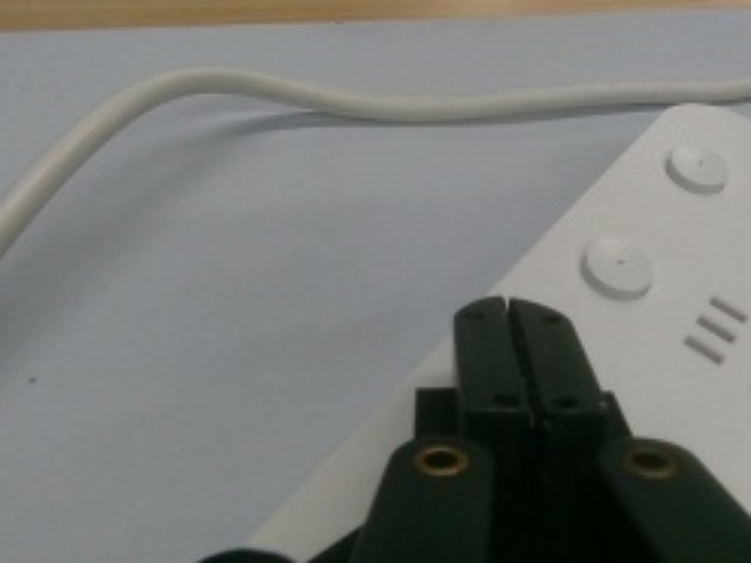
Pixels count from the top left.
Can I get the width of the round button?
Options: 14 mm | 31 mm

14 mm

In this picture, how far from the camera is the strip?
Options: 64 mm | 129 mm

129 mm

Report the depth value at the round button.
Options: 132 mm | 245 mm

132 mm

